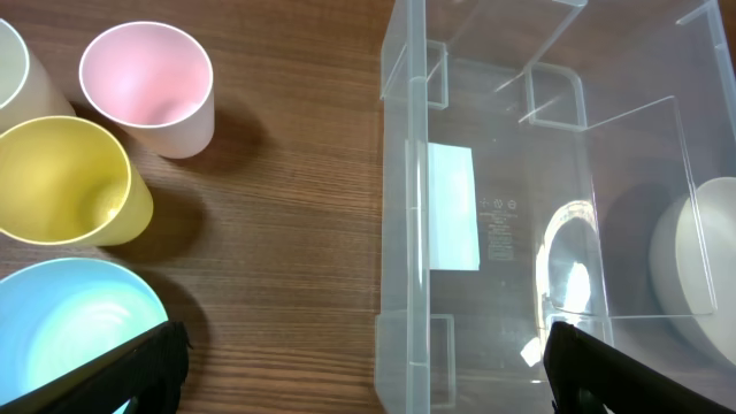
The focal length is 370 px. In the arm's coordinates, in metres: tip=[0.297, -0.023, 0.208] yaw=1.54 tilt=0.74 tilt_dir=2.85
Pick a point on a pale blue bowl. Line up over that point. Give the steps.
Pale blue bowl: at (81, 305)
Where the gripper would land: (303, 316)
Offset right in the image ~ -0.160 m
Offset up in the image ~ 0.005 m
Image right, in the arm's axes = (cos(yaw), sin(yaw)) = (cos(1.54), sin(1.54)) = (0.031, 1.000)
Image up, in the arm's axes = (-sin(yaw), cos(yaw)) = (-1.000, 0.031)
Move = offset right * image right + offset up * image up = -0.160 * (0.031, 1.000) + 0.005 * (-1.000, 0.031) = (-0.010, -0.160) m
New position = tip + move = (0.297, -0.023) + (-0.010, -0.160) = (0.287, -0.183) m
Distance to move = sqrt((-0.010)**2 + (-0.160)**2) = 0.160 m
Lined up before the move (within 0.02 m)? 0.160 >= 0.02, so no
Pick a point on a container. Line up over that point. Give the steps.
Container: at (558, 98)
Where the gripper would land: (303, 316)
Offset right in the image ~ 0.271 m
Offset up in the image ~ 0.238 m
Image right, in the arm's axes = (cos(yaw), sin(yaw)) = (cos(1.54), sin(1.54)) = (0.031, 1.000)
Image up, in the arm's axes = (-sin(yaw), cos(yaw)) = (-1.000, 0.031)
Move = offset right * image right + offset up * image up = 0.271 * (0.031, 1.000) + 0.238 * (-1.000, 0.031) = (-0.230, 0.278) m
New position = tip + move = (0.297, -0.023) + (-0.230, 0.278) = (0.067, 0.255) m
Distance to move = sqrt((-0.230)**2 + 0.278**2) = 0.361 m
Lined up before the move (within 0.02 m)? 0.361 >= 0.02, so no
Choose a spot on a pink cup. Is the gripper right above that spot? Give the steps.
Pink cup: at (144, 67)
Where the gripper would land: (303, 316)
Offset right in the image ~ -0.128 m
Offset up in the image ~ 0.173 m
Image right, in the arm's axes = (cos(yaw), sin(yaw)) = (cos(1.54), sin(1.54)) = (0.031, 1.000)
Image up, in the arm's axes = (-sin(yaw), cos(yaw)) = (-1.000, 0.031)
Move = offset right * image right + offset up * image up = -0.128 * (0.031, 1.000) + 0.173 * (-1.000, 0.031) = (-0.177, -0.123) m
New position = tip + move = (0.297, -0.023) + (-0.177, -0.123) = (0.120, -0.146) m
Distance to move = sqrt((-0.177)**2 + (-0.123)**2) = 0.216 m
Lined up (within 0.02 m)? 0.216 >= 0.02, so no
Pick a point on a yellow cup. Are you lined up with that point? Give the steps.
Yellow cup: at (75, 196)
Where the gripper would land: (303, 316)
Offset right in the image ~ -0.173 m
Offset up in the image ~ 0.084 m
Image right, in the arm's axes = (cos(yaw), sin(yaw)) = (cos(1.54), sin(1.54)) = (0.031, 1.000)
Image up, in the arm's axes = (-sin(yaw), cos(yaw)) = (-1.000, 0.031)
Move = offset right * image right + offset up * image up = -0.173 * (0.031, 1.000) + 0.084 * (-1.000, 0.031) = (-0.089, -0.170) m
New position = tip + move = (0.297, -0.023) + (-0.089, -0.170) = (0.208, -0.193) m
Distance to move = sqrt((-0.089)**2 + (-0.170)**2) = 0.192 m
Lined up (within 0.02 m)? 0.192 >= 0.02, so no
